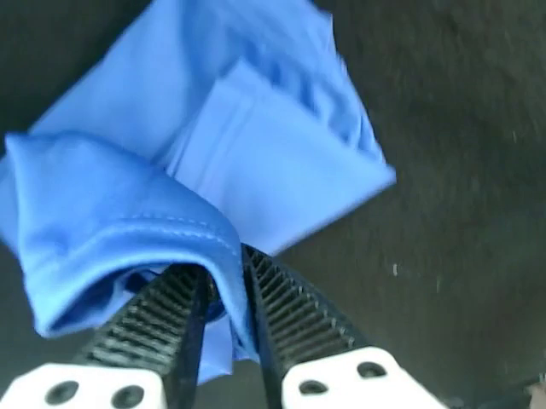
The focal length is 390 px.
- How far does the spot at (x=382, y=370) lie from the point of view of this shot? Report lengths in millimetres. Use a full sentence.
- The spot at (x=382, y=370) has a depth from the camera of 78 mm.
- What's the spatial distance between the spot at (x=35, y=61) and the spot at (x=26, y=98)? Report lengths in millimetres. Use a full sentence.
- A straight line from the spot at (x=35, y=61) to the spot at (x=26, y=98) would be 18 mm long.
- Tell me the distance from the viewpoint to the spot at (x=26, y=98). Report lengths in millimetres. Use a full sentence.
- The distance from the camera to the spot at (x=26, y=98) is 186 mm.
